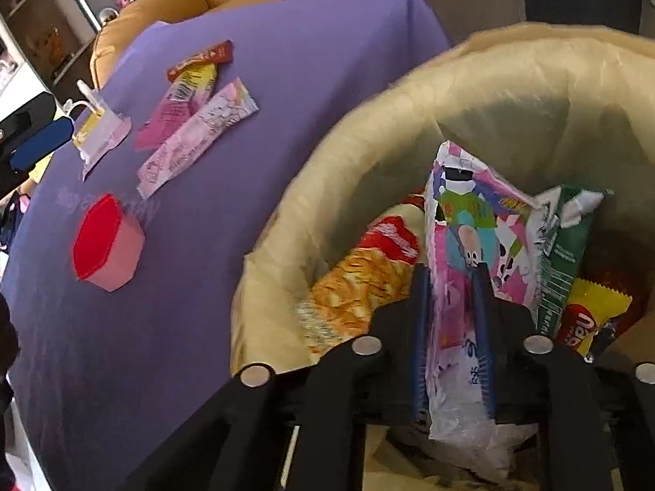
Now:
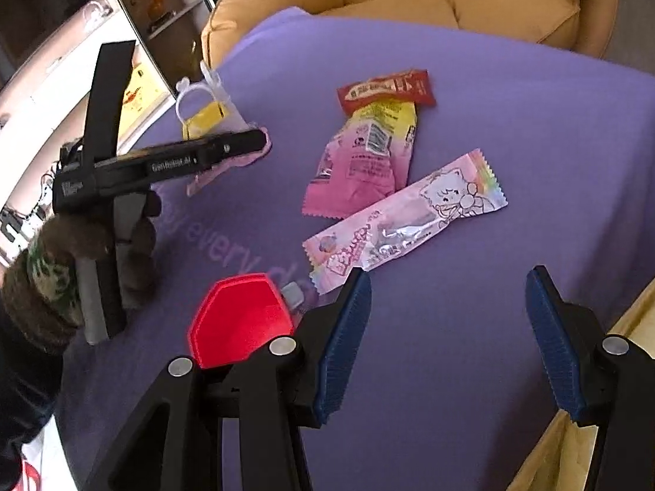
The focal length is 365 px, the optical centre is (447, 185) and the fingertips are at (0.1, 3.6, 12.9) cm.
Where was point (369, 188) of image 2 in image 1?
[173, 124]
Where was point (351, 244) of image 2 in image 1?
[160, 161]
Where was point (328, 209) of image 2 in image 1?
[148, 145]
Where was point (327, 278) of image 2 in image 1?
[147, 187]
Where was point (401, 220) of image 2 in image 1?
[187, 136]
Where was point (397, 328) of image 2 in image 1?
[184, 207]
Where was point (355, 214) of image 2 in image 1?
[164, 142]
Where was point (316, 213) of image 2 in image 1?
[142, 149]
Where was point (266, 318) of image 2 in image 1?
[114, 228]
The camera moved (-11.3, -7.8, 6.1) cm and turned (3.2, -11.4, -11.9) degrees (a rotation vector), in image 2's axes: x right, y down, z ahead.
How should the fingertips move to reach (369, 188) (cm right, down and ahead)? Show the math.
Same point in image 1: (173, 124)
Lens distortion: too large to triangulate
Estimated depth ≈ 21.4 cm
Right of the camera = (x − centre x) × depth ÷ focal length = (369 − 447) × 21.4 ÷ 365 = -4.6 cm
Down from the camera = (y − centre y) × depth ÷ focal length = (188 − 185) × 21.4 ÷ 365 = 0.2 cm
Offset = (right, down, depth) − fingertips = (-4.6, 0.2, 21.4) − (0.1, 3.6, 12.9) = (-4.7, -3.4, 8.5) cm
Is that point where the fingertips would close? no
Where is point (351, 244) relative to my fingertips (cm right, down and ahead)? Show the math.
Same point in image 1: (160, 161)
Lens distortion: too large to triangulate
Estimated depth ≈ 19.6 cm
Right of the camera = (x − centre x) × depth ÷ focal length = (351 − 447) × 19.6 ÷ 365 = -5.2 cm
Down from the camera = (y − centre y) × depth ÷ focal length = (244 − 185) × 19.6 ÷ 365 = 3.2 cm
Offset = (right, down, depth) − fingertips = (-5.2, 3.2, 19.6) − (0.1, 3.6, 12.9) = (-5.3, -0.4, 6.7) cm
Is that point where the fingertips would close? no
